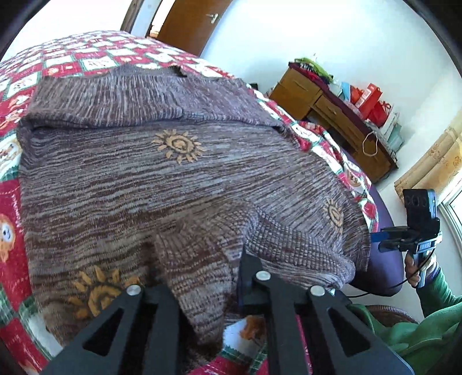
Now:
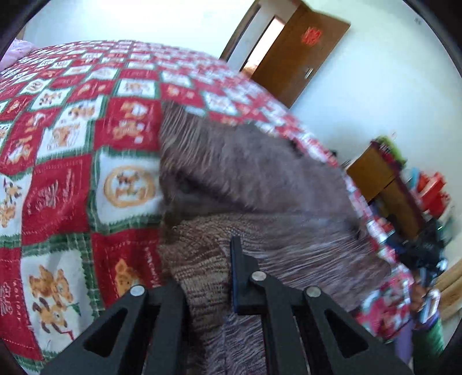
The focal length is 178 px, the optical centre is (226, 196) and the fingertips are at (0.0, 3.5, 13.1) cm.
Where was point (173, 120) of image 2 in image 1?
[41, 89]
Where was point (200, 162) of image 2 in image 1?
[57, 109]
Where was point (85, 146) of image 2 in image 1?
out of view
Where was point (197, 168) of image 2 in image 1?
[50, 113]
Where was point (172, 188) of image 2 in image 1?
[23, 136]
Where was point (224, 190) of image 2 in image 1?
[78, 119]
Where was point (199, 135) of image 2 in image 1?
[63, 90]
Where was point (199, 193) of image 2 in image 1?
[53, 132]
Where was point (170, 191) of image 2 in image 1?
[22, 140]
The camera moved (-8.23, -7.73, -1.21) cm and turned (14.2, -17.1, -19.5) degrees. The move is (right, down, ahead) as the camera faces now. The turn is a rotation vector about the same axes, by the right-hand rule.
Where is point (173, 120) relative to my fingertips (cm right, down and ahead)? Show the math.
In image 1: (41, 89)
Lens distortion: too large to triangulate
Estimated depth ≈ 22.5 cm
Right of the camera ≈ -7.4 cm
Down from the camera ≈ -10.7 cm
From the fingertips = (right, down, depth) - fingertips = (-7.4, -10.7, 22.5) - (0.0, 3.5, 13.1) = (-7.4, -14.2, 9.4) cm
Is that point where the fingertips would close? no
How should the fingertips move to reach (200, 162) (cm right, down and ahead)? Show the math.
In image 1: (57, 109)
Lens distortion: too large to triangulate
Estimated depth ≈ 19.9 cm
Right of the camera = (x - centre x) × depth / focal length = (200 - 226) × 19.9 / 178 = -2.9 cm
Down from the camera = (y - centre y) × depth / focal length = (162 - 196) × 19.9 / 178 = -3.8 cm
From the fingertips = (right, down, depth) - fingertips = (-2.9, -3.8, 19.9) - (0.0, 3.5, 13.1) = (-2.9, -7.3, 6.8) cm
Is that point where the fingertips would close? no
